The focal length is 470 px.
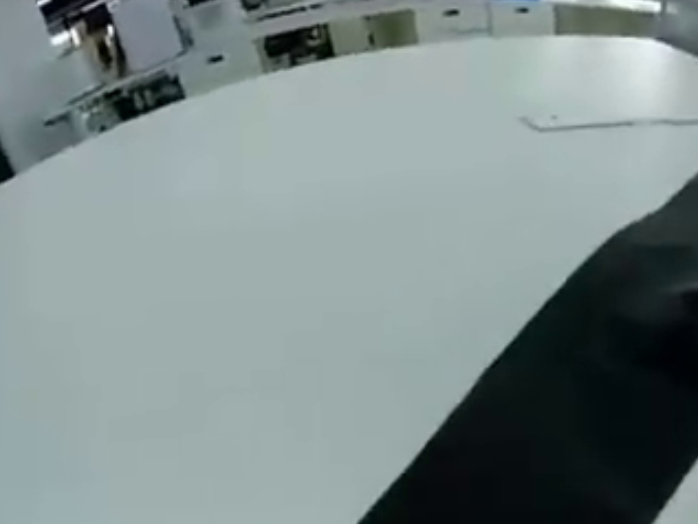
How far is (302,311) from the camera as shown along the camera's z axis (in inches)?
10.94

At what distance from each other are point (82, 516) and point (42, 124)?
260.3 centimetres

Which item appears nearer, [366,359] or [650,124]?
[366,359]

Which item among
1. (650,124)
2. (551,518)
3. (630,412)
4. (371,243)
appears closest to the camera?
(551,518)

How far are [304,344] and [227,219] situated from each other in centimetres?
19.1

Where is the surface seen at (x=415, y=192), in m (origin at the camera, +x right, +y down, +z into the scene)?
(0.053, -0.058, 0.376)

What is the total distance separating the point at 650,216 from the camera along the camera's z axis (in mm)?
302

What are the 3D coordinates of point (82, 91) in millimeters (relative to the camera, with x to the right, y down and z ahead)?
(-1308, -934, 1975)

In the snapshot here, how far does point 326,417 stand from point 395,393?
0.113 ft

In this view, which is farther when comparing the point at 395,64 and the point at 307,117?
the point at 395,64

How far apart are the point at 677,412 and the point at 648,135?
1.269ft

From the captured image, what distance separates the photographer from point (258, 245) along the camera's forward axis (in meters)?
0.354

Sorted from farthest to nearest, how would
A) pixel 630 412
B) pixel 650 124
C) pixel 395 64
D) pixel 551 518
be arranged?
1. pixel 395 64
2. pixel 650 124
3. pixel 630 412
4. pixel 551 518

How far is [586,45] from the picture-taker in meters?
0.873

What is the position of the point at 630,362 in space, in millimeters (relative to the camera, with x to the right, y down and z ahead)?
(143, 44, 201)

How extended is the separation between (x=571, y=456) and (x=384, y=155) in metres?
0.344

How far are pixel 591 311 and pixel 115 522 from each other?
0.271 meters

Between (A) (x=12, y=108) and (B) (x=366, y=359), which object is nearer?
(B) (x=366, y=359)

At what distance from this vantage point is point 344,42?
176.80 inches

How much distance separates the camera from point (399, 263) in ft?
0.985

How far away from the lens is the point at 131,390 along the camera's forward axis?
249mm

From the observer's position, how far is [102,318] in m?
0.320

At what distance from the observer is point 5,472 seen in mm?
211
